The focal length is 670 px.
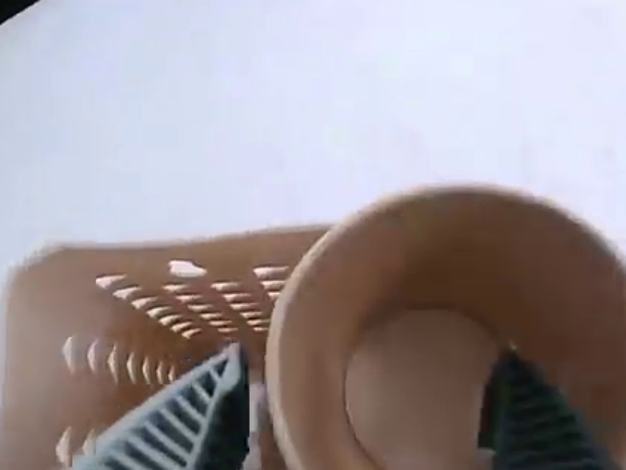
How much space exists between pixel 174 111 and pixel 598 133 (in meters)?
0.209

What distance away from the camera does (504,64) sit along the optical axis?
338 mm

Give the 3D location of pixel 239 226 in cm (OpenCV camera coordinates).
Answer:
(-3.6, -0.4, 32.6)

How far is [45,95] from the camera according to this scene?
354 mm

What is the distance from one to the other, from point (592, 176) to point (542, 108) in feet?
0.133

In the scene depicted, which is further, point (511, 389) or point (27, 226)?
point (27, 226)

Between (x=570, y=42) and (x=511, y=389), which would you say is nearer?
(x=511, y=389)

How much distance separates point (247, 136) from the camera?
339 millimetres

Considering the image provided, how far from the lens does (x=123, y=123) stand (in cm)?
34.6

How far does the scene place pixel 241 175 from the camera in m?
0.333

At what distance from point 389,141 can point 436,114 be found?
2.7cm

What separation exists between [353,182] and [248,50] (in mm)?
93

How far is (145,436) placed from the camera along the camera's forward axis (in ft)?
0.331

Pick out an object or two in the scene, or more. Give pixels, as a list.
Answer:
- beige slotted basket (109, 317)
- tan paper cup (462, 377)

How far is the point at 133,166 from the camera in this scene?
339 mm

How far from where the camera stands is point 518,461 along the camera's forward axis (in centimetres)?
9.6

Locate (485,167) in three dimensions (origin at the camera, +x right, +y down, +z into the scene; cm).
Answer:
(8.2, -3.2, 32.4)
